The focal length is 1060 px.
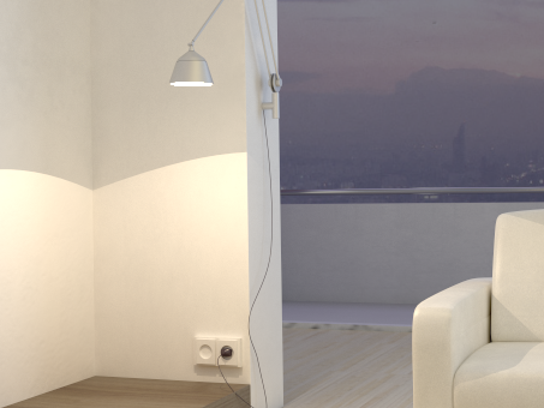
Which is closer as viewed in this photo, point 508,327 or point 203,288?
point 508,327

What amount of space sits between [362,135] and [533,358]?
7.91 metres

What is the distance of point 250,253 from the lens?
14.0 ft

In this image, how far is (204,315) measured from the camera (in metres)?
4.34

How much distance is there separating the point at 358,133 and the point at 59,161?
720cm

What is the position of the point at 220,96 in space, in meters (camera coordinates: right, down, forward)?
(-0.21, -0.43, 4.28)

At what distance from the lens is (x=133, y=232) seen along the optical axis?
4450 mm

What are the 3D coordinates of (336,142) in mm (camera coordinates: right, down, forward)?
(685, -652, 11179)

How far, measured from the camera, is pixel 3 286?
3.95 metres

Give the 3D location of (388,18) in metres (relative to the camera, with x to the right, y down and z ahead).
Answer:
(1.25, -1.99, 11.34)

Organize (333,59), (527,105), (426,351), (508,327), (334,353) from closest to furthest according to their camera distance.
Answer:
(426,351), (508,327), (334,353), (333,59), (527,105)

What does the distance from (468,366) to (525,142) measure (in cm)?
883

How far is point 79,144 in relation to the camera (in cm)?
443

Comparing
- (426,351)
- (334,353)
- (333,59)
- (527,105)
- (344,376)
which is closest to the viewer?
(426,351)

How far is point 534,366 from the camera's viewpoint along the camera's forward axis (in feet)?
11.0

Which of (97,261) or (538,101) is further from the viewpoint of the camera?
(538,101)

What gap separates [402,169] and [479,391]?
8.16 m

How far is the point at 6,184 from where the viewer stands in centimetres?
397

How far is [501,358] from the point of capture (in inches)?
137

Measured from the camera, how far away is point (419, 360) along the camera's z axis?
3.42m

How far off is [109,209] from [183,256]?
0.39m

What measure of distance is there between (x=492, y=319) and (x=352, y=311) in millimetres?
3597

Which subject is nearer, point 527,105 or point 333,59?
point 333,59
